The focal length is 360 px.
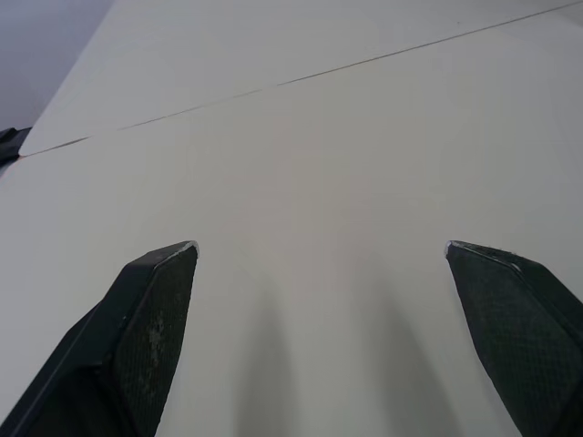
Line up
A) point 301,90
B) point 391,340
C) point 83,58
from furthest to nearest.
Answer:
point 83,58 → point 301,90 → point 391,340

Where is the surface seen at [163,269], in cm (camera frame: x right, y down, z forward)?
(-2.7, 1.1, 7.5)

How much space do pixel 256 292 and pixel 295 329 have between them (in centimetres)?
2.3

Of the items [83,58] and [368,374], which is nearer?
[368,374]

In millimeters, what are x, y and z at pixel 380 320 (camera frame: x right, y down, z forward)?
(32, 36, 128)

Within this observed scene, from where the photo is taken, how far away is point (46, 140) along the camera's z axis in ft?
0.96

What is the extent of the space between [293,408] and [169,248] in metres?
0.07

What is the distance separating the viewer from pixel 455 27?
10.21 inches

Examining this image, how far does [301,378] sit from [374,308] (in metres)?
0.04

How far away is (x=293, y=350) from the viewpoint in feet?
0.42

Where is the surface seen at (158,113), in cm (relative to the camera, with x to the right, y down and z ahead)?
(-10.2, -8.0, 27.3)

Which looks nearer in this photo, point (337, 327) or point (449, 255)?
point (449, 255)

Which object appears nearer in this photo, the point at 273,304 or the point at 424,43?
the point at 273,304

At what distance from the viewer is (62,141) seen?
283 mm

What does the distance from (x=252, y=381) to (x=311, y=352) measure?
2.2cm

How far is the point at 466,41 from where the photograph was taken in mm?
244

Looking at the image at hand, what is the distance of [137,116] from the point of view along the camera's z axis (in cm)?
27.9

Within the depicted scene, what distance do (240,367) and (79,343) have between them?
8.0 cm

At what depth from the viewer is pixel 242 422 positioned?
11.5 cm

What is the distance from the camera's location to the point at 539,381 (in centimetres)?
6.3

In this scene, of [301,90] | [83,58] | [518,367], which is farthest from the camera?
[83,58]

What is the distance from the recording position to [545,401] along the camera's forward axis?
6.2 cm
